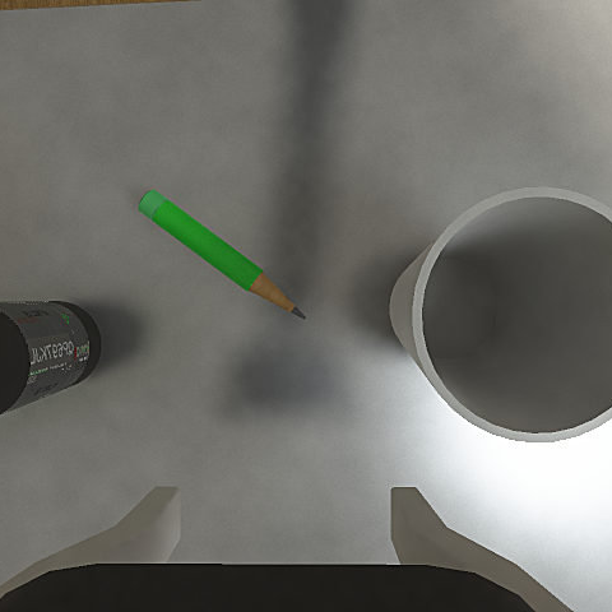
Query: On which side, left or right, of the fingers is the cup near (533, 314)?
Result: Right
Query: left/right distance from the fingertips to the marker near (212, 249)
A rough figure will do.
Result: 37 millimetres left
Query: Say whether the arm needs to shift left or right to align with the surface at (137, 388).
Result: Left
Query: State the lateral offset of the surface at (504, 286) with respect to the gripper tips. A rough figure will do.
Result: 99 millimetres right
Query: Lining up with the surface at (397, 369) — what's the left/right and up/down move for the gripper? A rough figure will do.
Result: 52 millimetres right, then 39 millimetres up
